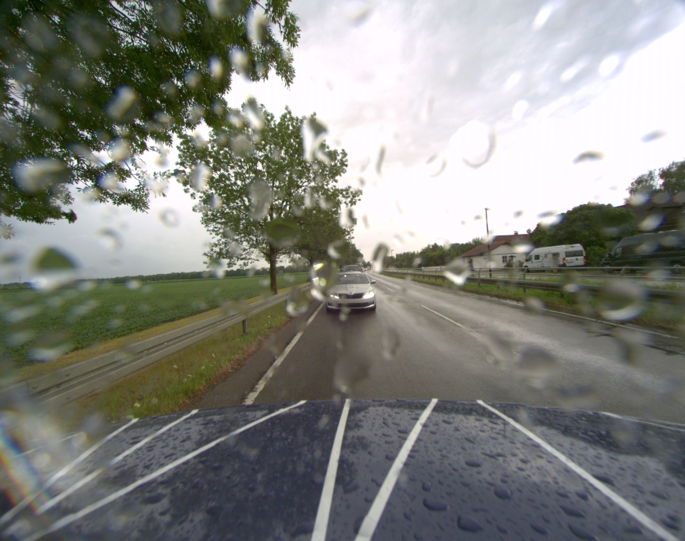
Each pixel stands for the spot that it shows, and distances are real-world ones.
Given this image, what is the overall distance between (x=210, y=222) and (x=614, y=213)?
35957 mm

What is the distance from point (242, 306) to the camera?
19.6 m

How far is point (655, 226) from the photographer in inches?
1036

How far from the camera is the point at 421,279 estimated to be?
26.9 meters

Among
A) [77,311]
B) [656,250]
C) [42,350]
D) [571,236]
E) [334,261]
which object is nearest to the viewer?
[42,350]

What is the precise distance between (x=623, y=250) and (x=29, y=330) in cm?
3869

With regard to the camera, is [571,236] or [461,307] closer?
[461,307]

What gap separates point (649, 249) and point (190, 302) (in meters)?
35.8

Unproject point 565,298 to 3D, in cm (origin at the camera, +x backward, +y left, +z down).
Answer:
(-915, -816, 102)

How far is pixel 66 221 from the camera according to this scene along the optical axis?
17.0 feet

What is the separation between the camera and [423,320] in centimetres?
768

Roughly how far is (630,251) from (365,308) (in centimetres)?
2232

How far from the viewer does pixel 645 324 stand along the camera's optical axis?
5.77 meters

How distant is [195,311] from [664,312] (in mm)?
23570

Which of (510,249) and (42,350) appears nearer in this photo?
(42,350)

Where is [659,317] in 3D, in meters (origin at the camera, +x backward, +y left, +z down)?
(-6.17, -7.92, 1.18)

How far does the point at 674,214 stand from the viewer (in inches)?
1014

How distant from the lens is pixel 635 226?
28432mm

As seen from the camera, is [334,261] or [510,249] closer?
[510,249]

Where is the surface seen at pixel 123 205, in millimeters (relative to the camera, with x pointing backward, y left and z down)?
(-4409, 3690, -1094)

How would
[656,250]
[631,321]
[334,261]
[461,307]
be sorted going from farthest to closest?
[334,261]
[656,250]
[461,307]
[631,321]

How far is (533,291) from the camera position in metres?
9.91

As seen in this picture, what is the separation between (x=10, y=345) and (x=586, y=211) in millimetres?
42245
